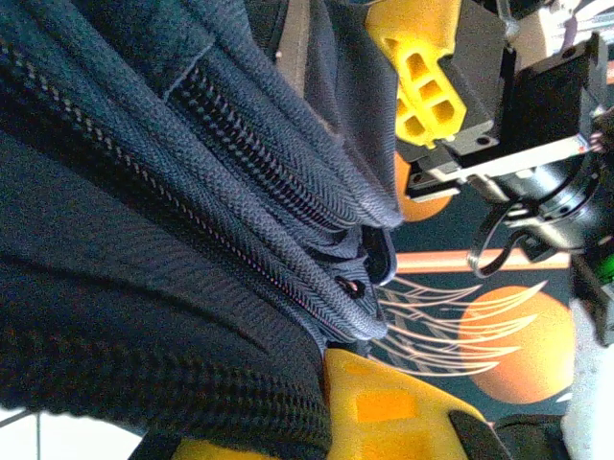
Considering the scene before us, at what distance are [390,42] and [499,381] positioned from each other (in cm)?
75.3

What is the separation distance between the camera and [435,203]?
0.80 m

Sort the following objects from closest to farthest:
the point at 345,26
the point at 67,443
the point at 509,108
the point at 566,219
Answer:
the point at 345,26
the point at 509,108
the point at 566,219
the point at 67,443

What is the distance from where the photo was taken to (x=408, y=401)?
70mm

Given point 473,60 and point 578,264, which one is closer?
point 473,60

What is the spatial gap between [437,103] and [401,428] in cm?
14.5

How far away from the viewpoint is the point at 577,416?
0.32 metres

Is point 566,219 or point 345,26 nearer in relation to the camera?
point 345,26

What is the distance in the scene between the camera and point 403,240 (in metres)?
0.81

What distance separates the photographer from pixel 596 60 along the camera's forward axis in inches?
6.46

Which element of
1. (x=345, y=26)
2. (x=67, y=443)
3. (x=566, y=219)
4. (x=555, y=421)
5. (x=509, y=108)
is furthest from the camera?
(x=555, y=421)

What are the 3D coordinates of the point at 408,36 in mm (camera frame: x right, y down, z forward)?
(41, -78, 150)

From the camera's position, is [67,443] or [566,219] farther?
[67,443]

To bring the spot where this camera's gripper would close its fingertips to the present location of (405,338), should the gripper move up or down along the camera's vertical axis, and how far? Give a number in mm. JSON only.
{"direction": "down", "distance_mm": 192}

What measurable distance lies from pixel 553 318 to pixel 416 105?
71.1 centimetres

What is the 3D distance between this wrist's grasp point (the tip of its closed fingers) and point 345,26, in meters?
0.13

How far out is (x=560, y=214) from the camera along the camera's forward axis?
0.700 feet

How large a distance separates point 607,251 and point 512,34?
14.4cm

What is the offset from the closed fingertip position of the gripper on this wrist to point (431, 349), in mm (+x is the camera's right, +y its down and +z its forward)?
(260, 209, 691)

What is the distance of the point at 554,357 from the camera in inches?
27.20

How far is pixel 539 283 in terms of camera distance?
720 millimetres

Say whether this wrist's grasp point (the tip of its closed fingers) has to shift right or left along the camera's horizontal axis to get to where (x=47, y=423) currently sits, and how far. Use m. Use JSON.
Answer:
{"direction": "left", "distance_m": 0.164}

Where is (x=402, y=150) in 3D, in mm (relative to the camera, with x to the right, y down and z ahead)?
(50, -42, 197)

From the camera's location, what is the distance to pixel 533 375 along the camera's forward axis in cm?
69.8

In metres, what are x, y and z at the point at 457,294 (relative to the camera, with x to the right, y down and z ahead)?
(0.312, 0.128, 0.778)

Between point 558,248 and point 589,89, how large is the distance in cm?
11.6

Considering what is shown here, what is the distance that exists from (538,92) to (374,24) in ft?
0.27
